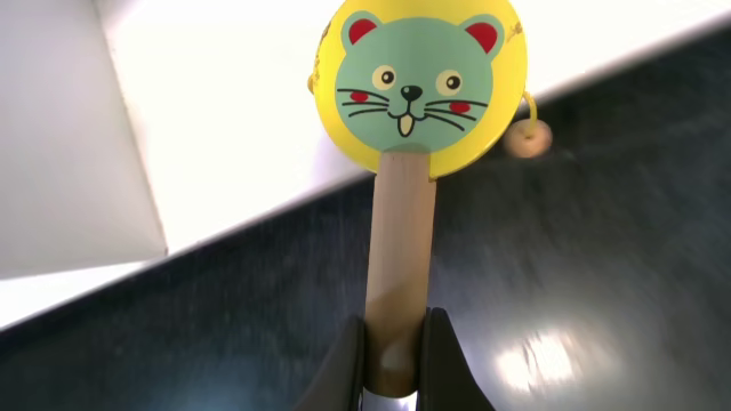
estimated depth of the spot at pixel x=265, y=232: 0.277 m
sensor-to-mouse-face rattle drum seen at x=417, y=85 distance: 0.086 m
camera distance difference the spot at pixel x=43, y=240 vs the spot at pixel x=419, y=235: 0.054 m
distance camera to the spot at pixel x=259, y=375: 0.275 m
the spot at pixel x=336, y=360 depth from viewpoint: 0.077 m
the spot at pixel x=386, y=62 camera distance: 0.088 m
